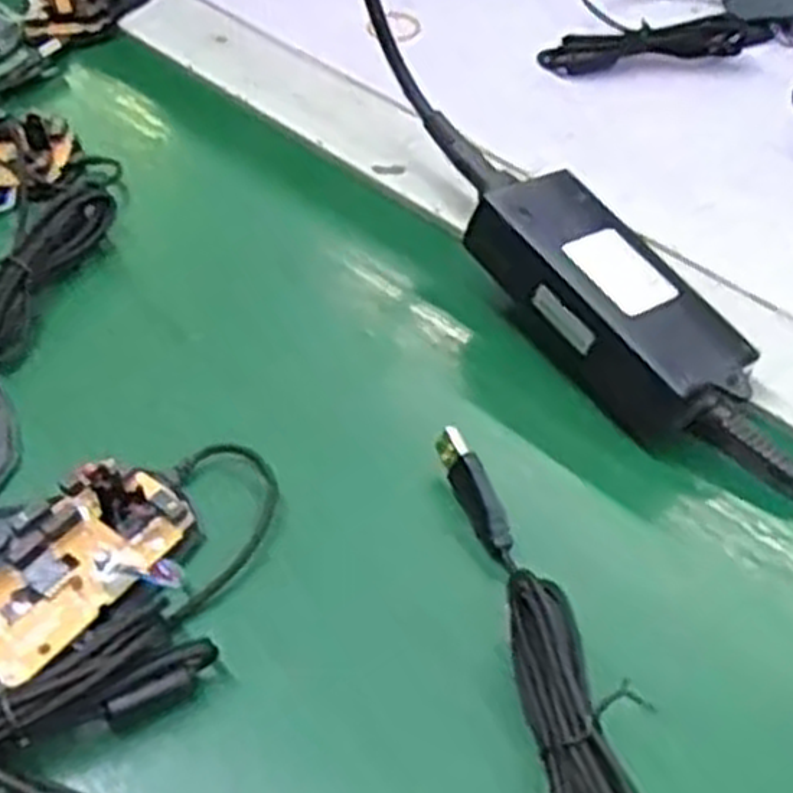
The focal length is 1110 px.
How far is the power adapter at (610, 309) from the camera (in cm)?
43.9
